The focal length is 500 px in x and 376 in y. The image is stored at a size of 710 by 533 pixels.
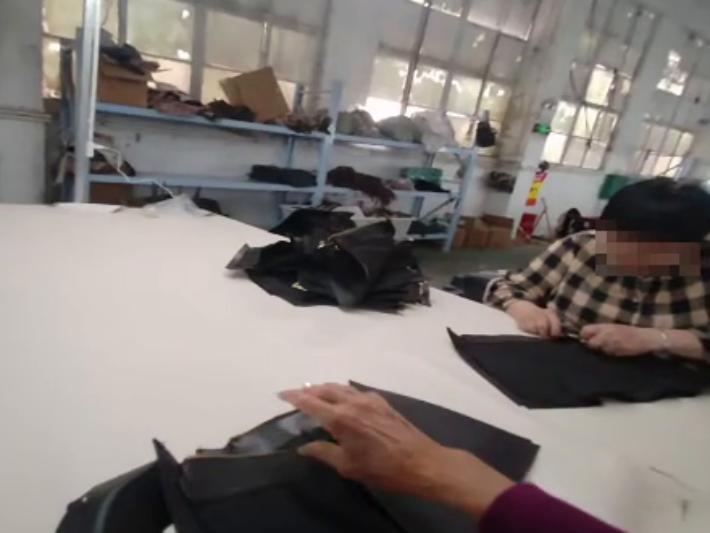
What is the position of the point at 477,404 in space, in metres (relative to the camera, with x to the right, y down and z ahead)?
(0.169, 0.257, 0.731)

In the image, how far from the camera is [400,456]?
34.5 centimetres

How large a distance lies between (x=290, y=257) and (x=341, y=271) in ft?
0.432

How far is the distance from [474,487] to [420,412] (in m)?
0.392

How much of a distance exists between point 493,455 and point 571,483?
0.085 m

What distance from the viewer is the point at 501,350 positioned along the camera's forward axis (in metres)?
0.937

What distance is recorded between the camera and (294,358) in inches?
31.77

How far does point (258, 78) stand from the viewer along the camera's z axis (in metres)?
3.626

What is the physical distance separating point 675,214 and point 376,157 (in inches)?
179.22

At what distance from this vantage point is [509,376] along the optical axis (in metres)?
0.839

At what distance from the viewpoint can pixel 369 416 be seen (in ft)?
1.223

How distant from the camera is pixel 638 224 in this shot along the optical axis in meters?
1.050

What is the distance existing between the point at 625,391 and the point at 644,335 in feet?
0.789

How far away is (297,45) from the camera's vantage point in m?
4.391

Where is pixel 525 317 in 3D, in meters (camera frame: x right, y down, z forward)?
(0.358, 0.143, 1.111)

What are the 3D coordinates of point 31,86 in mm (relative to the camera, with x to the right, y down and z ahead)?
(-2271, -1677, 3279)

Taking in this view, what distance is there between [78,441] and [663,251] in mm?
1072

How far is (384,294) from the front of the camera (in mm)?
1143
